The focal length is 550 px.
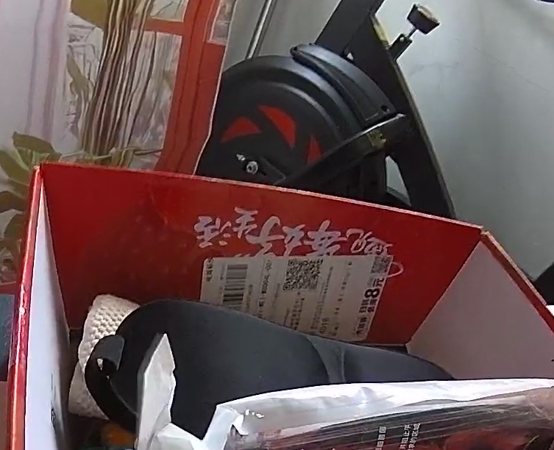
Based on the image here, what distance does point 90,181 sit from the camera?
28.2cm

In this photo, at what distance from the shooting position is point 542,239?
108.9cm

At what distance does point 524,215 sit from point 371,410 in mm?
1068

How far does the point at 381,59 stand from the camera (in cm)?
96.6

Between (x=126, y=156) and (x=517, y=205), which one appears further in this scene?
(x=517, y=205)

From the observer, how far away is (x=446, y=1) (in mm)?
1131

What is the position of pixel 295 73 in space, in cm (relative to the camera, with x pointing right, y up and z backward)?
(4.2, 29.9, -105.5)

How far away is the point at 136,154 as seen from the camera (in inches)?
31.24

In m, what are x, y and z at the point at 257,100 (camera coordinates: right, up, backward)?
(-0.034, 0.258, -1.118)

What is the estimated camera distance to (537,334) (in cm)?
32.3

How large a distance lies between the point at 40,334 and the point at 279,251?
16.8 cm

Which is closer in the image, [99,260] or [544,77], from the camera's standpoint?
[99,260]

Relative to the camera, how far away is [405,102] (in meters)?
0.968

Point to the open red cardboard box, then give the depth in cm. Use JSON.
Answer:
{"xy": [257, 216], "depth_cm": 32.6}

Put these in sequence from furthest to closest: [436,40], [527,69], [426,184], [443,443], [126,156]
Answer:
[436,40] > [527,69] > [426,184] > [126,156] > [443,443]

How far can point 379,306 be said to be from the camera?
39.3 centimetres

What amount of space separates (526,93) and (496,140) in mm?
128

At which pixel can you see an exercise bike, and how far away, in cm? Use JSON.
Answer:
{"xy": [346, 113], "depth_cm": 101.8}

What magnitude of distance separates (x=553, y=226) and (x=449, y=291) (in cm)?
81.9
